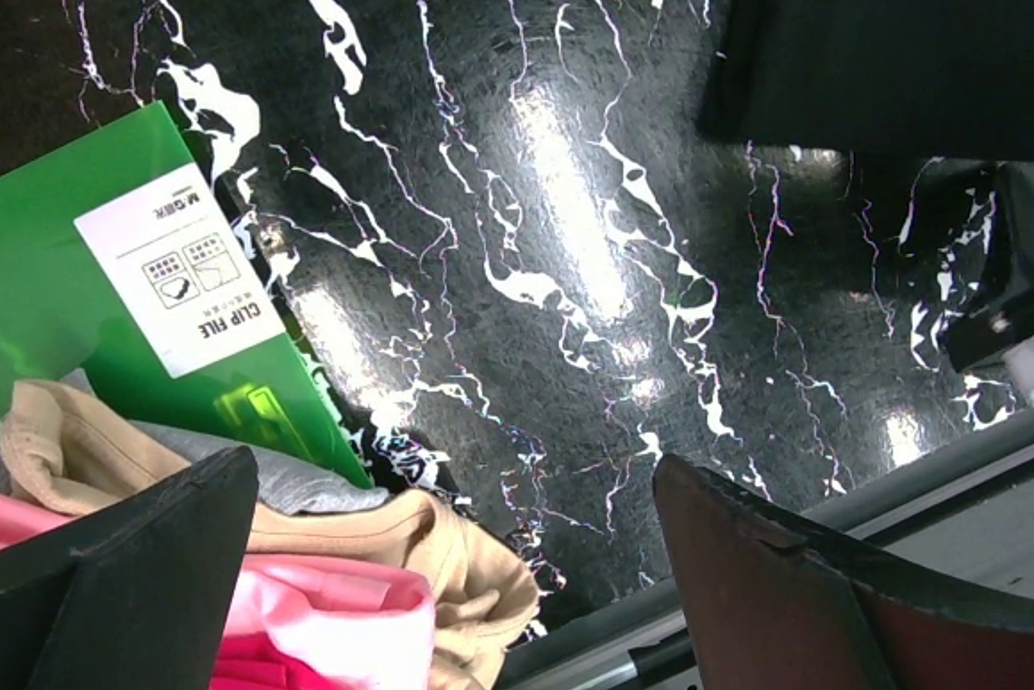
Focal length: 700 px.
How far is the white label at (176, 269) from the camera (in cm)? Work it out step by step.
Real span ≈ 6.9 cm
Opposite edges: (134, 192), (224, 356)
Span in pixels = sqrt((224 - 134)^2 + (356 - 192)^2) = 187 px
Depth = focal length * real span / span in pixels = 700 * 6.9 / 187 = 25.8 cm
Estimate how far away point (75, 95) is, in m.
0.253
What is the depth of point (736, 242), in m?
0.306
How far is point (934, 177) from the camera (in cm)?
30.8
